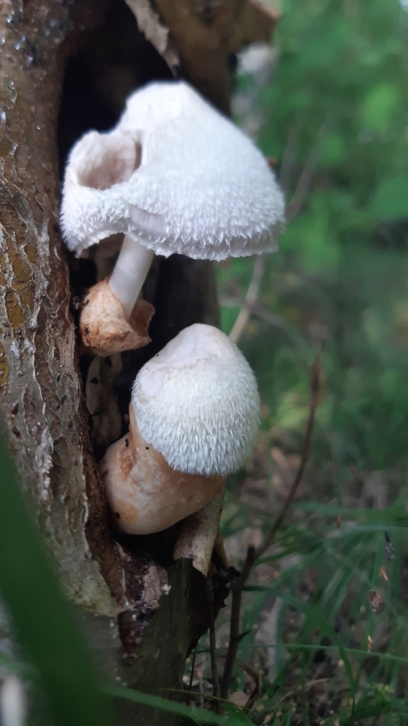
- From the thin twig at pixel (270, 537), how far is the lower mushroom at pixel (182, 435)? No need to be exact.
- Looks like 0.07 metres.
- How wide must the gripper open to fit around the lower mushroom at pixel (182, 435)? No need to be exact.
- Something like 0.05 metres.
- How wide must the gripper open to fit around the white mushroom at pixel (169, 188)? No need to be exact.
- Somewhere near 0.09 metres.
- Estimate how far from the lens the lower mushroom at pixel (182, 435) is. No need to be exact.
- Maybe 0.21 metres.
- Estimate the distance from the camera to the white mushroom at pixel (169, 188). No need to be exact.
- Close to 0.21 metres.
